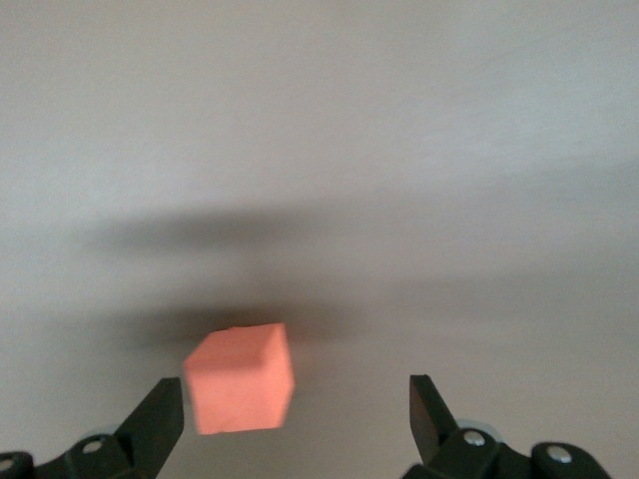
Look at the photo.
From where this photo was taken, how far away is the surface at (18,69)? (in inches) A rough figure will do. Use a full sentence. The surface at (18,69) is at a depth of 12 in.
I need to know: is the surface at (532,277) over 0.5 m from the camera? no
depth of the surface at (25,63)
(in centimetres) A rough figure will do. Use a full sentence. From the viewpoint of this photo, the surface at (25,63) is 30 cm away.
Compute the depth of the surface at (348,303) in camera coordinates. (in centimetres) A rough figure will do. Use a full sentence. The surface at (348,303) appears at a camera distance of 31 cm.
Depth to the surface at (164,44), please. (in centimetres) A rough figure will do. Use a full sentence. Seen from the camera, the surface at (164,44) lies at a depth of 29 cm.
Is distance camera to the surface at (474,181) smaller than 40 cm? yes
